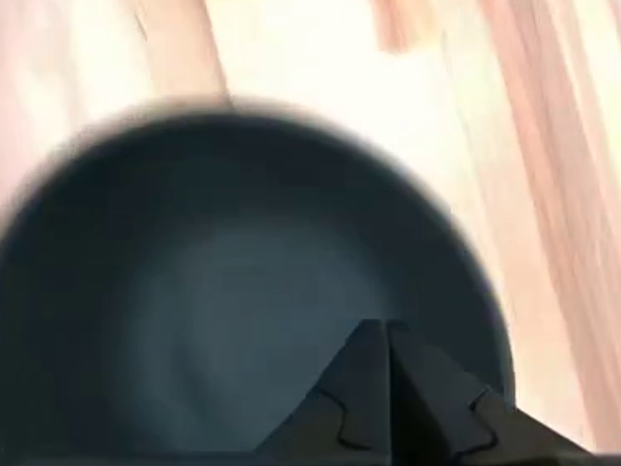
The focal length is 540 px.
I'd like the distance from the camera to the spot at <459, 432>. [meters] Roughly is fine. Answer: It's roughly 0.06 meters from the lens.
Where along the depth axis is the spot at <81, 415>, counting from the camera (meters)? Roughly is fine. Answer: Approximately 0.20 meters.
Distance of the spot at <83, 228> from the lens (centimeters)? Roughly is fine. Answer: It's about 20 centimeters away.
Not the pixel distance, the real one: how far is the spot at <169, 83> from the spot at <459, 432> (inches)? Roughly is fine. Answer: 9 inches
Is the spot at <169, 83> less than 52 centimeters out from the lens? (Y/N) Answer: Y.
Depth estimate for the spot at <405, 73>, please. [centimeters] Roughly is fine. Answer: 23 centimeters from the camera.
